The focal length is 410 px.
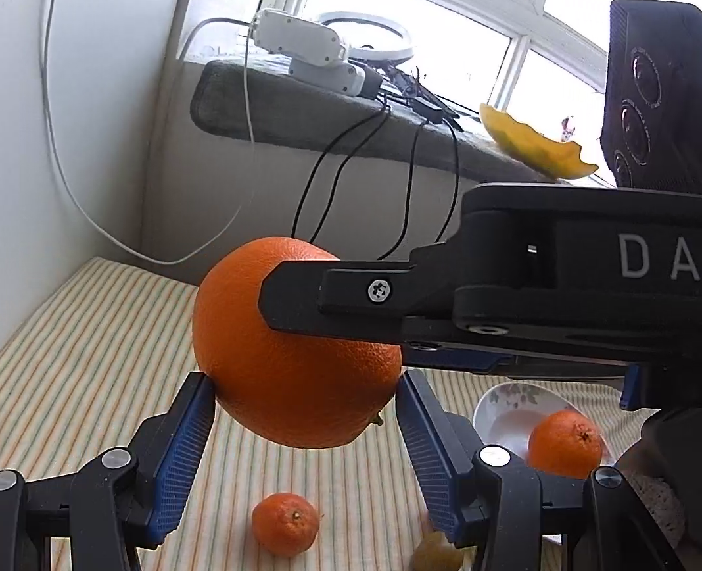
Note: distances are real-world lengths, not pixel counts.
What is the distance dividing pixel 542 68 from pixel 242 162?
1146mm

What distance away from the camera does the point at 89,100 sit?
261 mm

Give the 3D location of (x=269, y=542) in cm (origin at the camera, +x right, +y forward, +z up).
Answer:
(-4.1, 18.9, -14.4)

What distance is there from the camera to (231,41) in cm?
44.9

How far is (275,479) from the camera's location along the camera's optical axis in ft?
0.795

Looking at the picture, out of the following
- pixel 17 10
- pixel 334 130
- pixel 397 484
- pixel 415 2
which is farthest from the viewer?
pixel 415 2

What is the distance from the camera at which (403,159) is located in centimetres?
44.6

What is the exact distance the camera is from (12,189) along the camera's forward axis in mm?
198

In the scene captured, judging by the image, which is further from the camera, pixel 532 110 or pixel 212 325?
pixel 532 110

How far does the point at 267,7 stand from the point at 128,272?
3.055 ft

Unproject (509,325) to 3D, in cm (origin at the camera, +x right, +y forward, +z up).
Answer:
(2.2, 5.2, -0.5)

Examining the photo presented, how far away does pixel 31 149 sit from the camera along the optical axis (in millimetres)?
206

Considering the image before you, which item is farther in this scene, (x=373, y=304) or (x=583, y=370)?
(x=583, y=370)

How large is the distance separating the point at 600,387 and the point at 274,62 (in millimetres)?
606

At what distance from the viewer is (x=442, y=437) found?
8.2cm

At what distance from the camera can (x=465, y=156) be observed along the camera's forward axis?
45.4 cm

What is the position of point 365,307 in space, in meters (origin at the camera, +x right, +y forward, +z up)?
(0.003, 0.081, -0.004)

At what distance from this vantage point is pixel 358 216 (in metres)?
0.474

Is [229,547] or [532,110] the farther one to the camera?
[532,110]

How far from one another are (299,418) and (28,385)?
237mm

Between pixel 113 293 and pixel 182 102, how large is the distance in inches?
9.47

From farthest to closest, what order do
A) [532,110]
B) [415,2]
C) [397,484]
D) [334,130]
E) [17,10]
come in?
[532,110]
[415,2]
[334,130]
[397,484]
[17,10]

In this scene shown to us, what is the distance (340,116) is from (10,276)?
368mm
